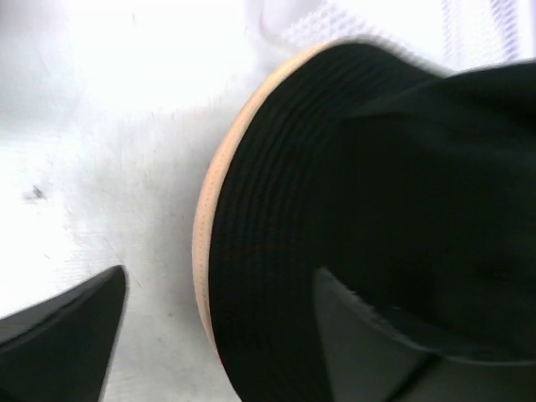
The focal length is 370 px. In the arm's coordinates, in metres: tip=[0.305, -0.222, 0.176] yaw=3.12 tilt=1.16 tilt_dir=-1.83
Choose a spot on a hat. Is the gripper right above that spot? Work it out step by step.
Hat: pixel (378, 167)
Going straight down, the gripper lands at: (130, 290)
Error right in the picture ≈ 0.067 m
Error up in the picture ≈ 0.050 m
Picture right, in the arm's axes = (cos(yaw), sin(yaw)) = (cos(3.12), sin(3.12)) = (-1.000, 0.022)
Picture up, in the arm's axes = (-sin(yaw), cos(yaw)) = (-0.022, -1.000)
Move = error right × picture right + error up × picture up = 0.067 × (-1.000, 0.022) + 0.050 × (-0.022, -1.000) = (-0.068, -0.049) m
Target = tip + move = (0.305, -0.222) + (-0.068, -0.049) = (0.237, -0.271) m
Length of the move = √((-0.068)² + (-0.049)²) = 0.084 m
Lined up (within 0.02 m)? 0.084 ≥ 0.02, so no
